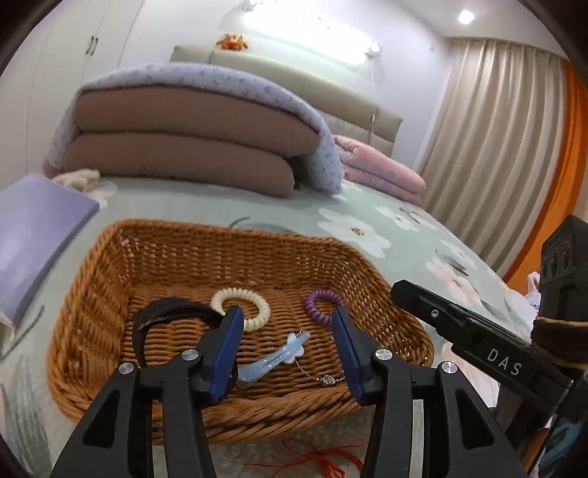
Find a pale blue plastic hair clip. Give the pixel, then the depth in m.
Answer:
(272, 362), 0.156 m

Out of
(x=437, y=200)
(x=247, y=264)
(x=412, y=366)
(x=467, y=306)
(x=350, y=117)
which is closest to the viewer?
(x=412, y=366)

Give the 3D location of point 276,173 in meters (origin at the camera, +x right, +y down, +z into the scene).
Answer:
(-0.030, -0.187, 0.522)

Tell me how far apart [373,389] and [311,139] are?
0.56 metres

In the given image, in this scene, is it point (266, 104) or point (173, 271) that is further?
point (266, 104)

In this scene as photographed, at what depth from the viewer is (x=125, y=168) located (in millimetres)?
380

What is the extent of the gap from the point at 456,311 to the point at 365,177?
1183mm

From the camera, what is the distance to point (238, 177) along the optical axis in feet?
1.61

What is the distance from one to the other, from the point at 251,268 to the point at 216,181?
1.069 ft

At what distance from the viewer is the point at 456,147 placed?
1.43 m

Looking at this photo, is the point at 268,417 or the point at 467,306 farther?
the point at 467,306

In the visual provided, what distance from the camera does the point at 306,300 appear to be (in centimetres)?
23.7

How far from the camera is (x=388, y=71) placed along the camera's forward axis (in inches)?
54.53

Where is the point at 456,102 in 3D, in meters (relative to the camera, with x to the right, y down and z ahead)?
(1.568, -1.401, 1.330)

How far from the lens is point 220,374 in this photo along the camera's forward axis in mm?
72

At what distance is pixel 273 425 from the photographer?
88 mm

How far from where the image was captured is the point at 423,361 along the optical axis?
0.488 ft

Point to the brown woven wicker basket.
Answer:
[92, 294]

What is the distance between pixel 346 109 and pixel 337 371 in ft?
5.74
